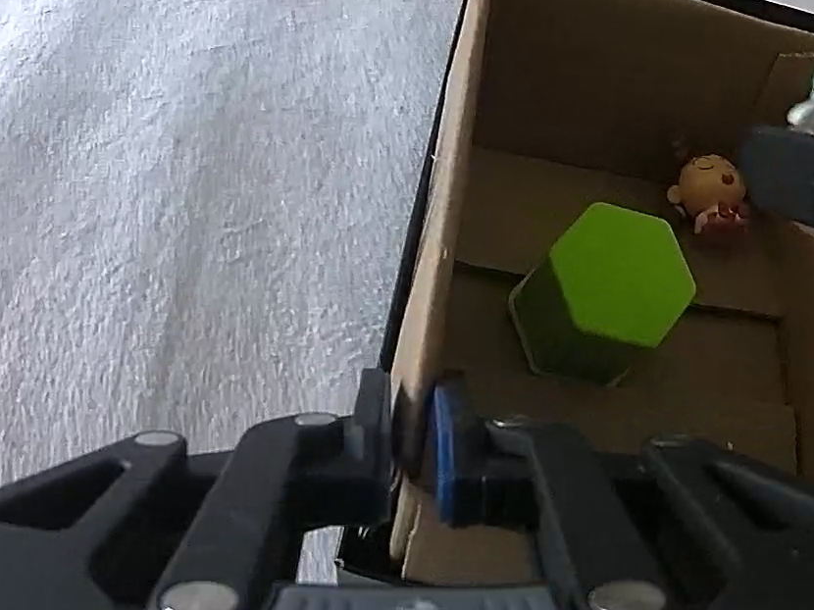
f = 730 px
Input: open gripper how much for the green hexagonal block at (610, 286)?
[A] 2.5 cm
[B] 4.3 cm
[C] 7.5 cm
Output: B
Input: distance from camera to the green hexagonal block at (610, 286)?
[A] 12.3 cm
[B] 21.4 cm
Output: B
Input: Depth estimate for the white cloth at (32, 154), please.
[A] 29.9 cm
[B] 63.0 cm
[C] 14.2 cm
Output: A
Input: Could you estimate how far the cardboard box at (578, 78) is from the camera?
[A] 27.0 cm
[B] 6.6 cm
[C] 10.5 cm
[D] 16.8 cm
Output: A
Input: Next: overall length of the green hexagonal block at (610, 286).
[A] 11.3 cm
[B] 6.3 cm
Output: B
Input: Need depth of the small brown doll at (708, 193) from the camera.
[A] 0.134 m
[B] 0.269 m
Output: B
